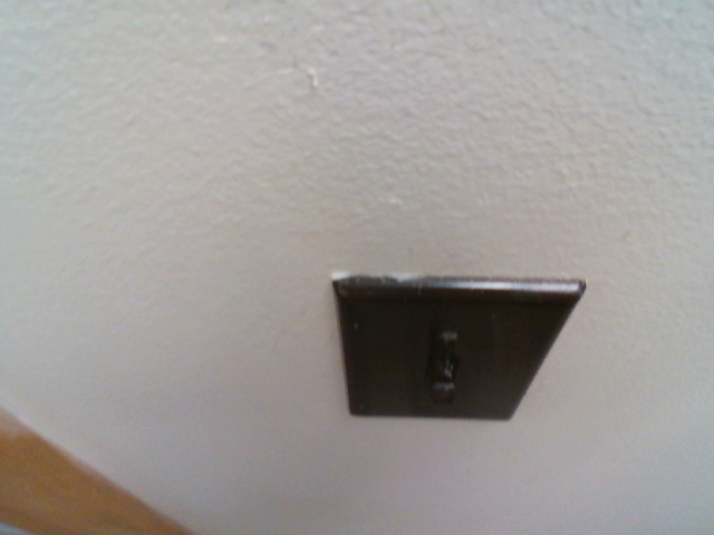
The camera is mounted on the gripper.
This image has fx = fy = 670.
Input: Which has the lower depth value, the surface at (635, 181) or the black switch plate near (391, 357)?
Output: surface at (635, 181)
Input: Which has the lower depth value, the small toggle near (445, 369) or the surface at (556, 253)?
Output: surface at (556, 253)
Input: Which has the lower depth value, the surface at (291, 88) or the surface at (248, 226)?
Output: surface at (291, 88)
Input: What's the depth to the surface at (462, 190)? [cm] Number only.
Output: 16.3
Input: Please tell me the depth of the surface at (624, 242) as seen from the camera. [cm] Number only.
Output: 17.7
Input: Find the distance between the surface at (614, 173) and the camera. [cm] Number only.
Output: 15.7
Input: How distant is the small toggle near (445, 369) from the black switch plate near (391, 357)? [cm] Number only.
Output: 1.8
